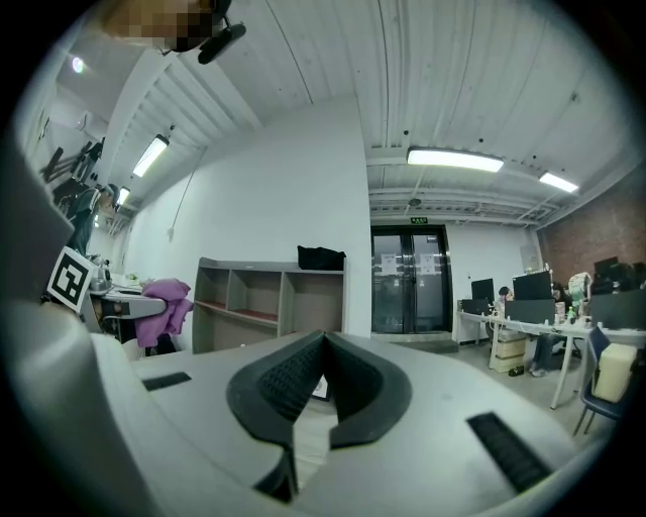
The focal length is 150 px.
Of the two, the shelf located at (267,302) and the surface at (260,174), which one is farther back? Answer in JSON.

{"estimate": "surface at (260,174)"}

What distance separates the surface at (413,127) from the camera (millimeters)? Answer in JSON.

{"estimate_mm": 1265}

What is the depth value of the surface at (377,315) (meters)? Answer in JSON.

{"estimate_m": 3.002}

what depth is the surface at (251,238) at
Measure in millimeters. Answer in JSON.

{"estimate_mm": 864}

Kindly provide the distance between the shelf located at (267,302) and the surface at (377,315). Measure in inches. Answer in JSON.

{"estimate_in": 113.4}

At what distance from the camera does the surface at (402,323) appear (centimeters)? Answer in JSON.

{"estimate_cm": 282.8}

